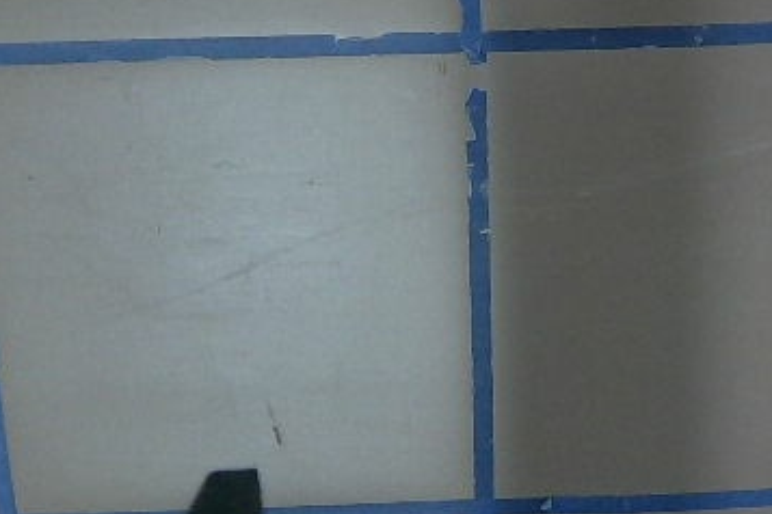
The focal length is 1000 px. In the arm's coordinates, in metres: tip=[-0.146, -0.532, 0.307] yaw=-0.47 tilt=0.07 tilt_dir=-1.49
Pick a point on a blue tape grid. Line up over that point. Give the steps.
Blue tape grid: at (478, 253)
Spot straight below the gripper: (491, 138)
Error right in the picture ≈ -0.007 m
Error up in the picture ≈ -0.057 m
Picture right, in the arm's axes = (cos(yaw), sin(yaw)) = (cos(-0.47), sin(-0.47)) = (0.892, -0.453)
Picture up, in the arm's axes = (-sin(yaw), cos(yaw)) = (0.453, 0.892)
Move = error right · picture right + error up · picture up = -0.007 · (0.892, -0.453) + (-0.057) · (0.453, 0.892) = (-0.032, -0.048) m
New position = tip + move = (-0.146, -0.532) + (-0.032, -0.048) = (-0.178, -0.580) m
Distance to move = √((-0.032)² + (-0.048)²) = 0.058 m
Lined up to begin with (within 0.02 m)? 0.058 ≥ 0.02, so no
